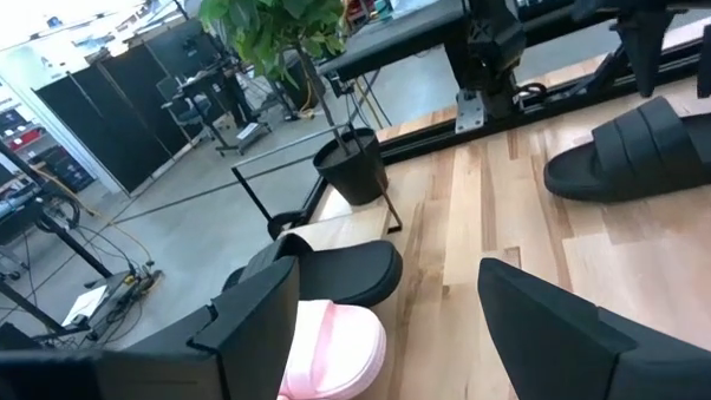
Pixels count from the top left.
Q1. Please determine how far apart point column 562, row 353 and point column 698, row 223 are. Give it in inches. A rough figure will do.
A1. 16 in

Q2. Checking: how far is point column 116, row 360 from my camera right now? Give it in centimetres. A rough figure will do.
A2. 4 cm

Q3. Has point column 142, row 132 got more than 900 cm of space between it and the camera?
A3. no

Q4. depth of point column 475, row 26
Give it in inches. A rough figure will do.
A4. 22 in

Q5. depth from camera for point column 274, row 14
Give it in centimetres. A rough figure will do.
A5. 47 cm

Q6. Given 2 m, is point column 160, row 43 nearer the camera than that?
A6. no

